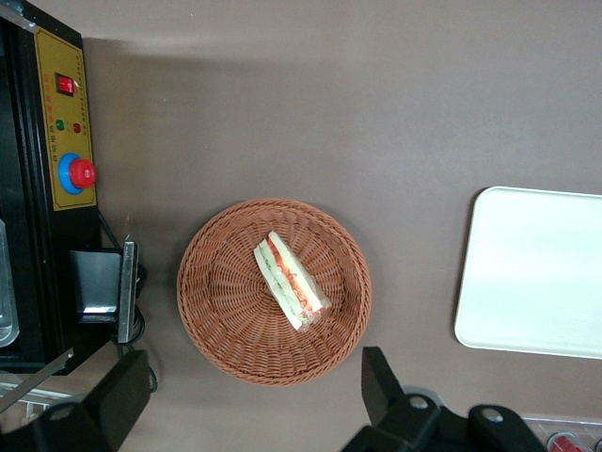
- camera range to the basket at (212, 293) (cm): 59.5
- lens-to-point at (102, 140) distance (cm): 57.1
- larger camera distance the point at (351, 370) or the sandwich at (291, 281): point at (351, 370)
